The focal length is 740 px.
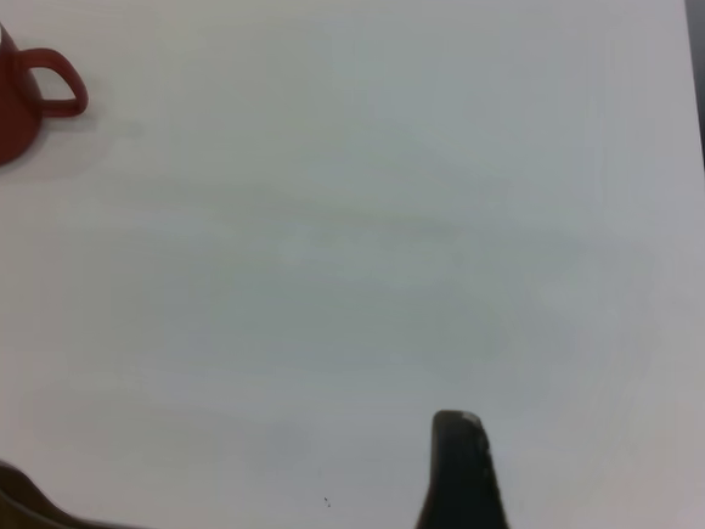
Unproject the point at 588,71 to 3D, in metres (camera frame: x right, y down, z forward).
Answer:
(0.193, -0.158, 0.613)

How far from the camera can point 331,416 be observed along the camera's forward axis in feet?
1.54

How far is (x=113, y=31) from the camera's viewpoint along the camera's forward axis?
1.994 ft

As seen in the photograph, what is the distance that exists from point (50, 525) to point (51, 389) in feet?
0.27

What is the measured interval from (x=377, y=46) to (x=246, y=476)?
36.0cm

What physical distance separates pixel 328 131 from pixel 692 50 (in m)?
0.42

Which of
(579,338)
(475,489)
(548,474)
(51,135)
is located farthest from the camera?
(51,135)

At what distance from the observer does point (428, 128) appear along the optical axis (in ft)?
1.90

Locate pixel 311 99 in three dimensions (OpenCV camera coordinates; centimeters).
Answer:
(-3.2, -13.1, 58.6)

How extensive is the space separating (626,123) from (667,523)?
0.989 feet

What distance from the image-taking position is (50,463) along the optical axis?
447 mm

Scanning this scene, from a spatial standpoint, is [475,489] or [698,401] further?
[698,401]

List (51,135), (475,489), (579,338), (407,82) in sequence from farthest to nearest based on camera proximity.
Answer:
(407,82), (51,135), (579,338), (475,489)

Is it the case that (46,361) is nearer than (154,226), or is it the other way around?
(46,361)

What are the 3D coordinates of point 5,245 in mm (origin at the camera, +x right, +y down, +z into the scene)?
(-241, -14, 513)

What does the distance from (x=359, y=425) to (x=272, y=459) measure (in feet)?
0.19

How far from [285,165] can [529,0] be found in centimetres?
27.1

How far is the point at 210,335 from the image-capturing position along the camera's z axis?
1.609 feet

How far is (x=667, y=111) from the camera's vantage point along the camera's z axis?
0.60 metres

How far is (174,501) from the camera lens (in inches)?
17.37

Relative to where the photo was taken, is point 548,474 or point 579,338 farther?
point 579,338

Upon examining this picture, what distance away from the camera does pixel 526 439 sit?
1.541 ft

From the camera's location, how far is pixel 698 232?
54.7 centimetres
